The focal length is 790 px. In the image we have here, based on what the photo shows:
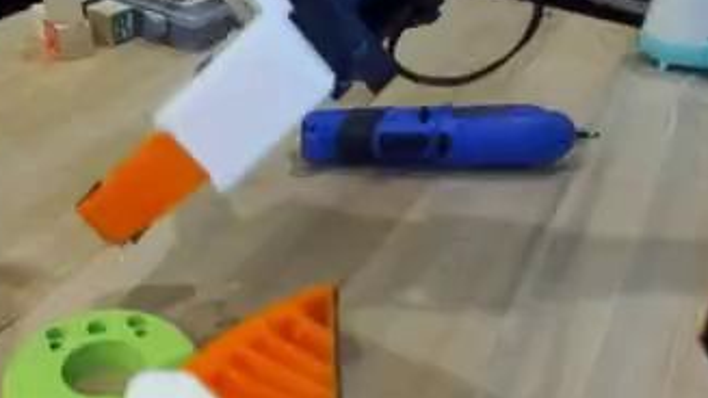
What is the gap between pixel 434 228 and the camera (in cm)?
52.2

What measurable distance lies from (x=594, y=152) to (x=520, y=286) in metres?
0.20

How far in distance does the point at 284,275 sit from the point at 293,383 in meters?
0.32

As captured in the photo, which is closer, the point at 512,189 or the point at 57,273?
the point at 57,273

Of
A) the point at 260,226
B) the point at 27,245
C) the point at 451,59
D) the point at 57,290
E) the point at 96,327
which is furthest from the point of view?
the point at 451,59

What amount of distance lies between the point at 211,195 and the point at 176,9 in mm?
257

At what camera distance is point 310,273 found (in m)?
0.47

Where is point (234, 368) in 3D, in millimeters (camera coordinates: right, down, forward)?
(-23, 33, 151)

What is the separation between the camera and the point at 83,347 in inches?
14.63

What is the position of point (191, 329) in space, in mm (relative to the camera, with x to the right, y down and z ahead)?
(-87, 70, 415)

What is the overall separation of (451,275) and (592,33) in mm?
501

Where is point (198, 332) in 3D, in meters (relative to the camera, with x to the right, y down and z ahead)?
(-0.083, 0.071, 0.413)

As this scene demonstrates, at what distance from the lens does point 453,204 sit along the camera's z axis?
549 mm

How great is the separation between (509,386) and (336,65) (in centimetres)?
19.9

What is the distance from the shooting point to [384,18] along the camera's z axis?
0.33 m

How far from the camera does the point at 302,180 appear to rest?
1.828ft

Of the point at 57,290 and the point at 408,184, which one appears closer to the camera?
the point at 57,290

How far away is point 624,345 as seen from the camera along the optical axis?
0.44 metres

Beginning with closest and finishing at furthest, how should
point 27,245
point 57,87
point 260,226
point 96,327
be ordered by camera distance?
point 96,327
point 27,245
point 260,226
point 57,87

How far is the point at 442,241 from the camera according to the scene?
508 mm

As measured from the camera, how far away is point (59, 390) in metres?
0.34

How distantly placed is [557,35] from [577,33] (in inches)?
1.10

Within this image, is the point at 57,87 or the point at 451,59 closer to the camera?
the point at 57,87
